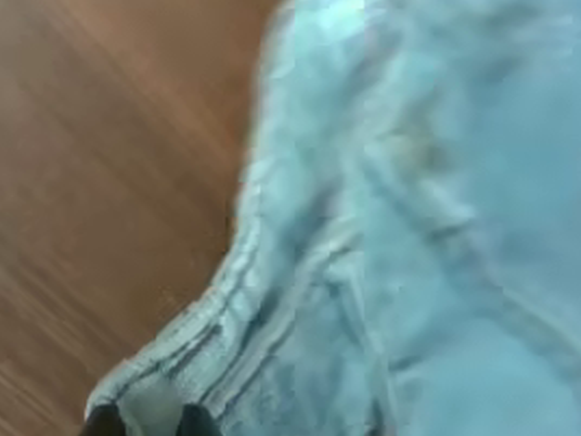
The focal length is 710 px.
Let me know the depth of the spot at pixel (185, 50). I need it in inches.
The camera is 8.6 inches from the spot at pixel (185, 50).
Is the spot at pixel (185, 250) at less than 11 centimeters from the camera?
no
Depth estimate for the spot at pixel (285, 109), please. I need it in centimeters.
Depth: 23.4 centimeters.
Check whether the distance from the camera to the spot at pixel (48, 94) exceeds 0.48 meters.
no
